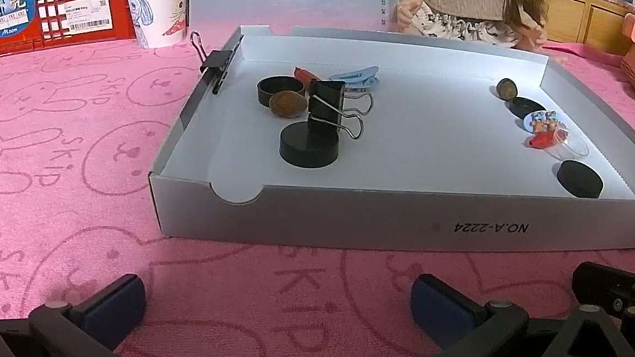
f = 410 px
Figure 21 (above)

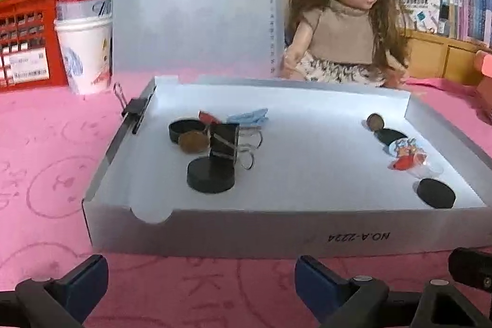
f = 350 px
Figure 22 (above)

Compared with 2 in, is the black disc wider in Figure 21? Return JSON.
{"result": false}
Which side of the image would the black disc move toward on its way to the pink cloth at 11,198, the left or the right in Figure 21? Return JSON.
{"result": "left"}
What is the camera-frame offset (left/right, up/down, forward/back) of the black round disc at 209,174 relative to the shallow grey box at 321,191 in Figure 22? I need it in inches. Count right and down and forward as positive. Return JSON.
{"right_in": -3.2, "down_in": -0.5, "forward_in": -0.1}
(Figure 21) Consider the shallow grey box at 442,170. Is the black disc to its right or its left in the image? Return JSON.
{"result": "left"}
